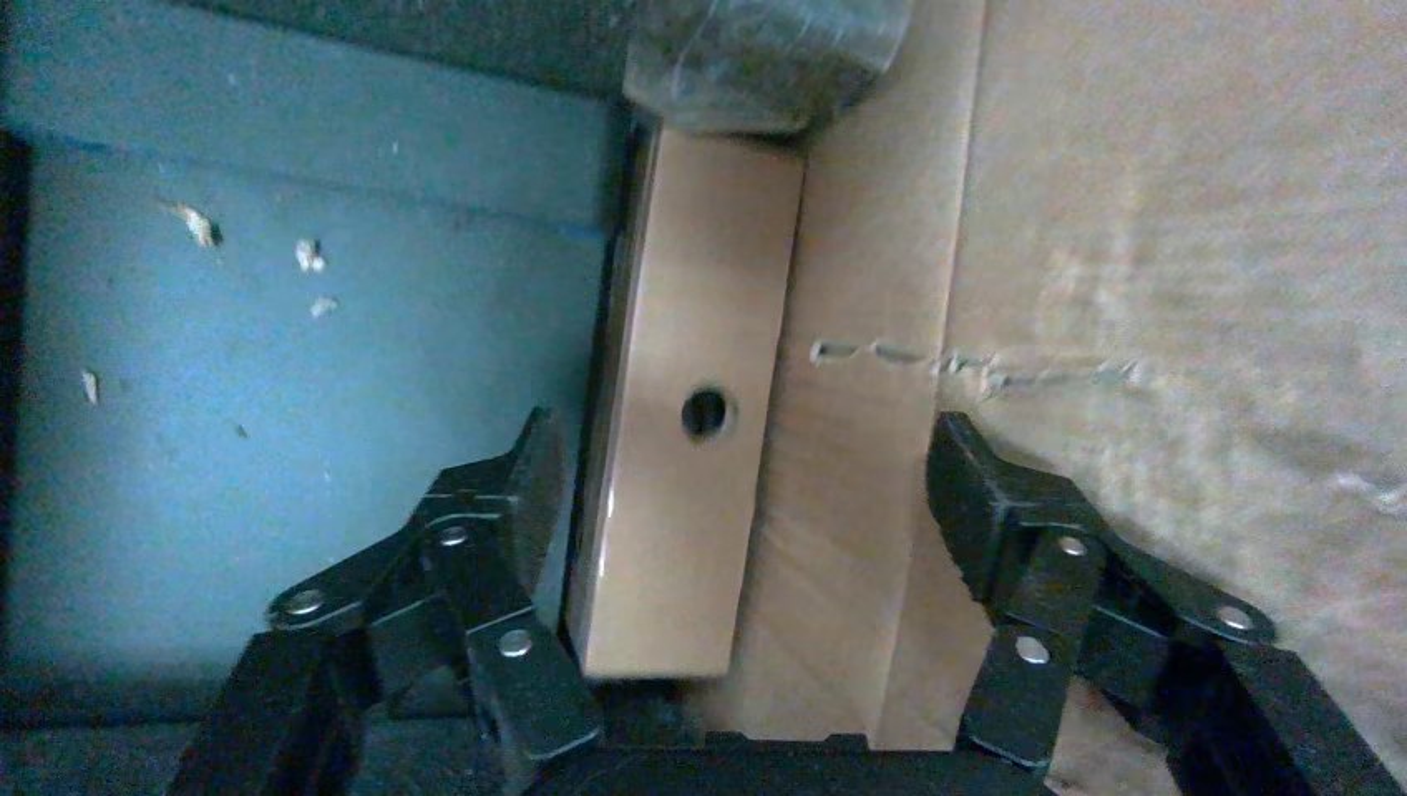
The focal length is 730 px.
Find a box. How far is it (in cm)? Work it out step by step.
Location: (679, 465)
Edges: (642, 677), (723, 138)
Size in pixels = √((723 - 642)² + (677 - 138)²) = 545 px
True size ≈ 16.5 cm
Depth = focal length · true size / size in pixels = 730 · 16.5 / 545 = 22.1 cm
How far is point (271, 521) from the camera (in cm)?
23.4
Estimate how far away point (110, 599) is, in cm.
22.5
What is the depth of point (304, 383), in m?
0.229
